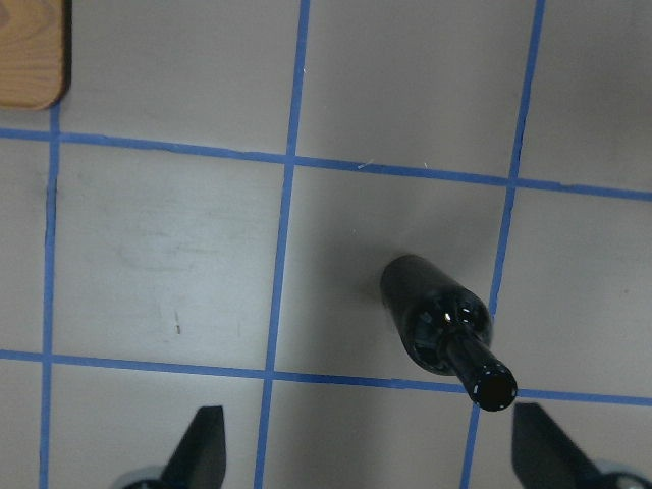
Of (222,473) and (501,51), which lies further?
(501,51)

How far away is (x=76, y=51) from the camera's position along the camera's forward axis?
47.0cm

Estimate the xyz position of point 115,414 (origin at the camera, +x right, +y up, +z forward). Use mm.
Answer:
(-239, -190, 524)

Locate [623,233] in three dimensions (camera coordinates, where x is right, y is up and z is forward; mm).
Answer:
(328, 11, 525)

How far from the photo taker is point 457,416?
0.54m

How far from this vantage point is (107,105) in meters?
0.48

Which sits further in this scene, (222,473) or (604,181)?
(604,181)

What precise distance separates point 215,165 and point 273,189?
0.07 meters

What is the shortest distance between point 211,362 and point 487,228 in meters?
0.34

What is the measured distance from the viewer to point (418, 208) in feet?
1.67

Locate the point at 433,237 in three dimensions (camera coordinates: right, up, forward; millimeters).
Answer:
(113, 6, 515)

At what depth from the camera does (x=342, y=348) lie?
52.7cm

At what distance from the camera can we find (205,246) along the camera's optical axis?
50.4 centimetres

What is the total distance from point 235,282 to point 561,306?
1.201 ft

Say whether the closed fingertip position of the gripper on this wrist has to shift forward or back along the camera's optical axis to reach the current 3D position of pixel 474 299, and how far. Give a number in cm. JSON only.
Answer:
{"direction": "forward", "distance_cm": 20.4}

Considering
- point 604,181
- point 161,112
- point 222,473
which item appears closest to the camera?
point 222,473

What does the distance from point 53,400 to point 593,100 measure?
0.67 meters

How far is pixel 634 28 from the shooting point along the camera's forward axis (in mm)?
495

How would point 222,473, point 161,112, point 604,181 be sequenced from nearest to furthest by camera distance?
point 222,473 < point 161,112 < point 604,181

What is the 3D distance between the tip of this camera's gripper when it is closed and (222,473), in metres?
0.05

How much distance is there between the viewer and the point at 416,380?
1.758 ft

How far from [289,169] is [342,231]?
87mm

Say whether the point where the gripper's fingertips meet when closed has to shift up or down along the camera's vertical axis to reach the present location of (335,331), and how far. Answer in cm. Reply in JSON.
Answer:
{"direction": "down", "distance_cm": 3.9}

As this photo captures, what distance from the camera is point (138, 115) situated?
48.2cm

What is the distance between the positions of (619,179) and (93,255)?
576 mm

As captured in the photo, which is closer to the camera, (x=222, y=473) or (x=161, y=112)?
(x=222, y=473)

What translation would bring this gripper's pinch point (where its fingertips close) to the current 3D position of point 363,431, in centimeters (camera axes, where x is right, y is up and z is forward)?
(2.6, -15.7, 38.1)
